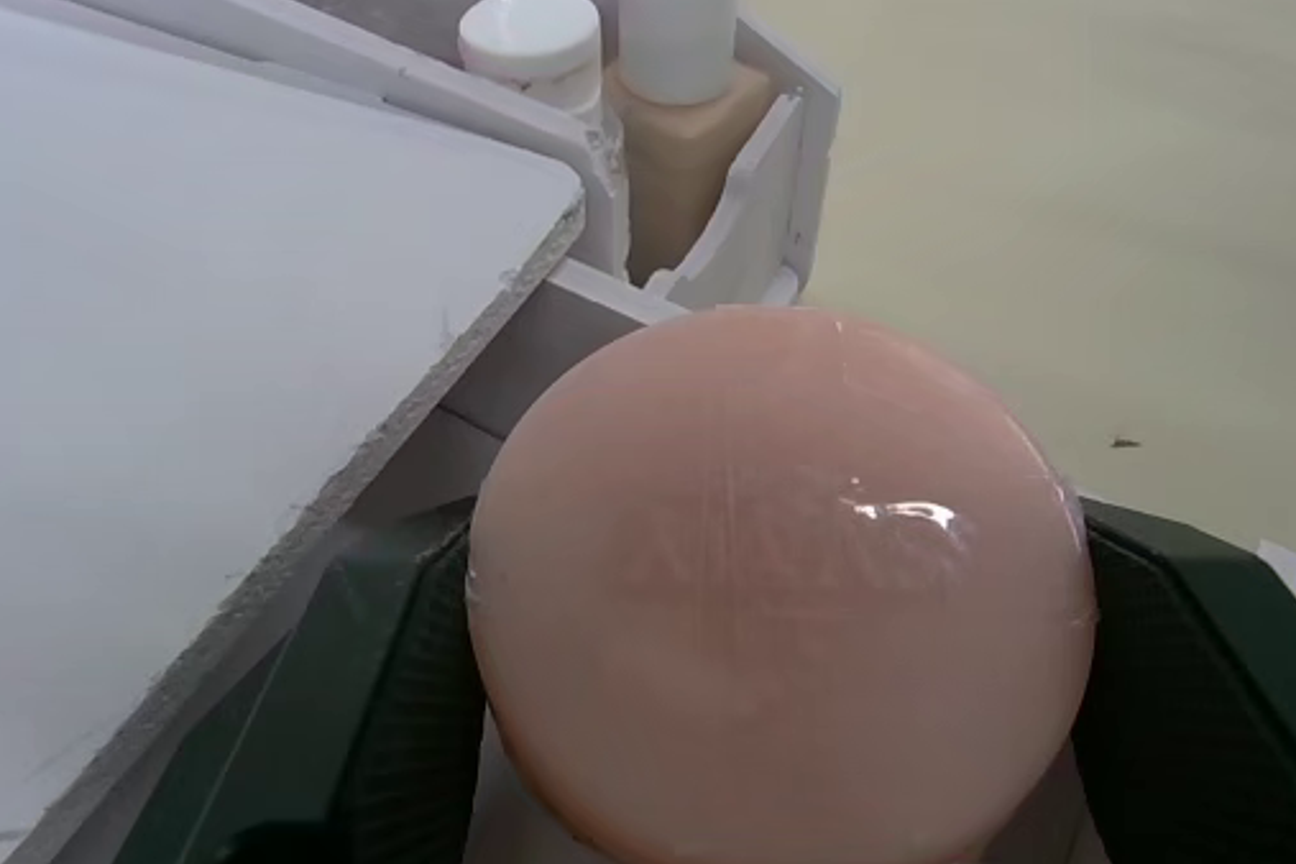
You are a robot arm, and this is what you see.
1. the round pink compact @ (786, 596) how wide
5.4 centimetres.
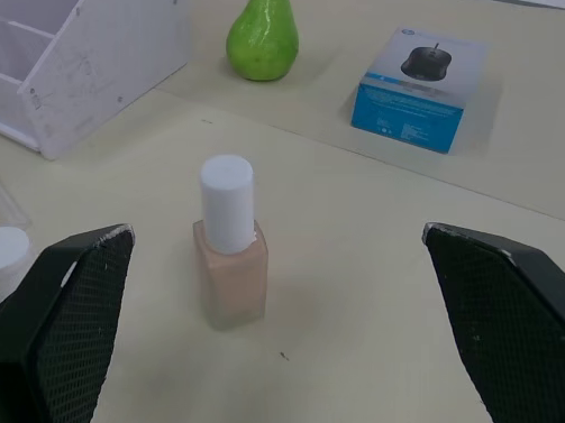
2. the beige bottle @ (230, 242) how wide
3.3 centimetres.
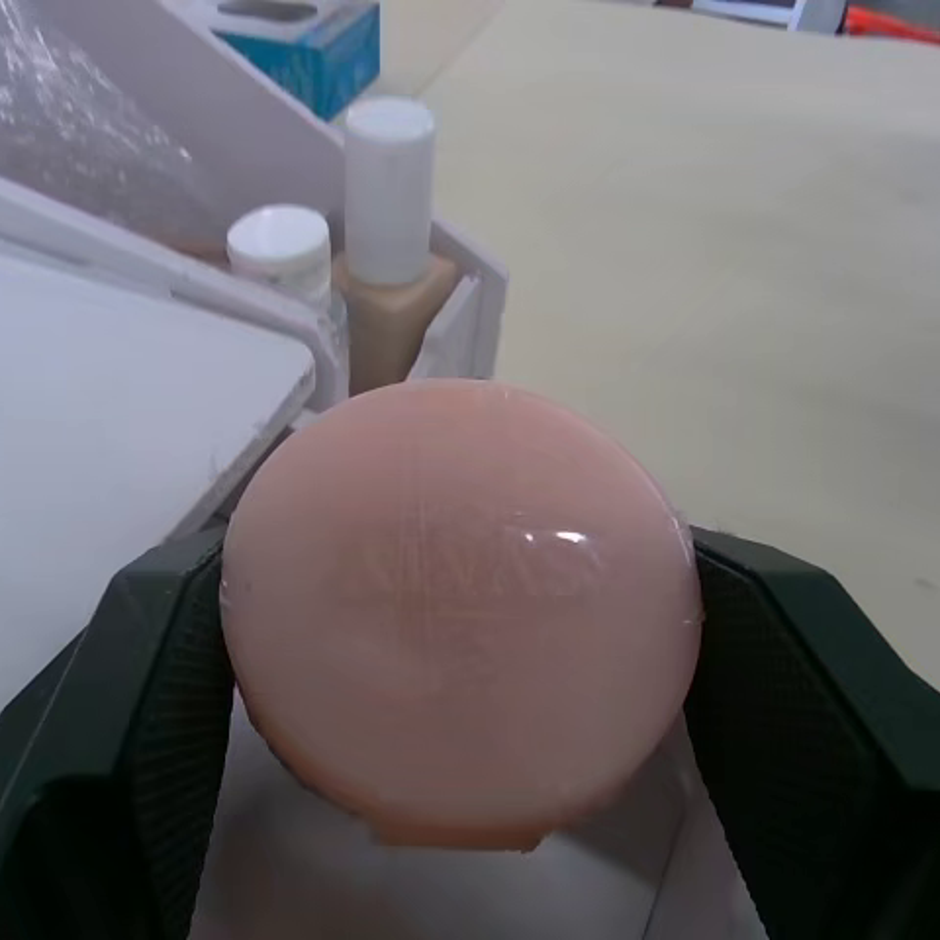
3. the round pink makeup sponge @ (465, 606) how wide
5.4 centimetres.
